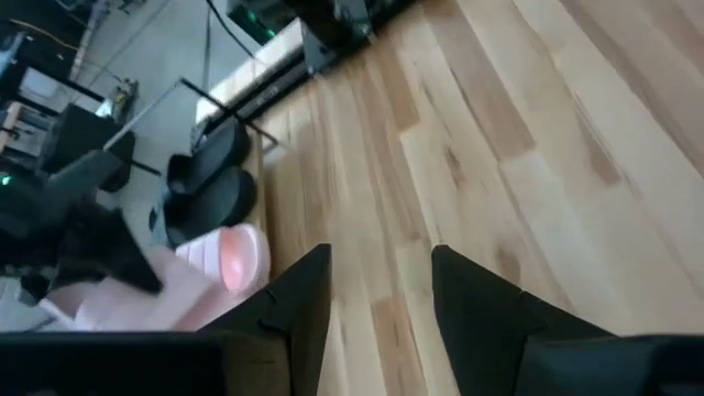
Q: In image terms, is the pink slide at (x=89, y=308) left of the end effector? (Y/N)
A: Y
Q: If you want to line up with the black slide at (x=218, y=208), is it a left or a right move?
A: Left, no doubt.
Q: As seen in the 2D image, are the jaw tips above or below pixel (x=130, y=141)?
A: In the 2D image, the jaw tips are below pixel (x=130, y=141).
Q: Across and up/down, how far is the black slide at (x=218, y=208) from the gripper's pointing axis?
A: It's 0.205 meters to the left and 0.127 meters down in the gripper's frame.
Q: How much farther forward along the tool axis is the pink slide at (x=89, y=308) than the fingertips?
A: About 0.134 meters.
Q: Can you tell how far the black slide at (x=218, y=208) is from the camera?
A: Its depth is about 0.506 meters.
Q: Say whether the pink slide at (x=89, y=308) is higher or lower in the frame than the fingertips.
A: In the frame, the pink slide at (x=89, y=308) appears lower than the fingertips.
